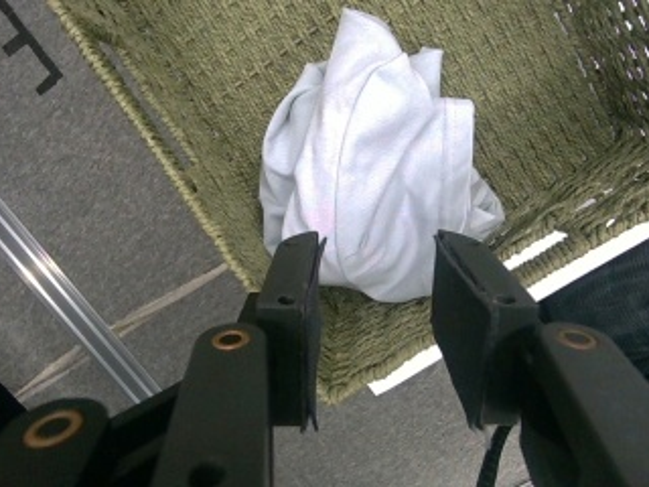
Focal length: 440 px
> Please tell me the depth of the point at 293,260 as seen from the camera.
9.4 centimeters
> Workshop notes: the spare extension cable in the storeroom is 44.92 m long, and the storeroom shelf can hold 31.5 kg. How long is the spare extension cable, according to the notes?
According to the notes, the spare extension cable is 44.92 m long.
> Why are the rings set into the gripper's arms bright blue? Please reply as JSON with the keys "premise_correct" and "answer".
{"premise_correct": false, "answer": "The rings aren't bright blue; they are a copper or bronze colour."}
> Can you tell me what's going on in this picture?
A black two-jawed gripper is reaching toward a crumpled pale fabric item in an olive-green woven basket, with grey carpet around it.
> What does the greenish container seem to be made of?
It seems to be made of woven cord or a similar plant-like fibre.
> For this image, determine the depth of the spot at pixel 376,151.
25.0 centimeters
